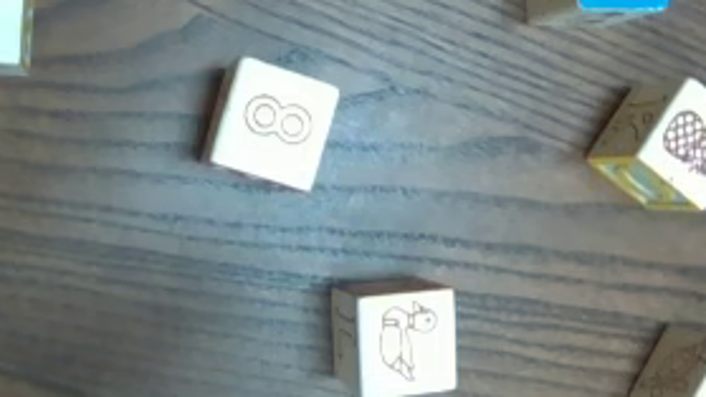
- the spot at (201, 269) camera depth: 25.2 cm
- nearer item, the spot at (590, 16) vs the spot at (244, 165): the spot at (244, 165)
- 3D distance between the spot at (272, 39) and the spot at (446, 21): 5.8 cm
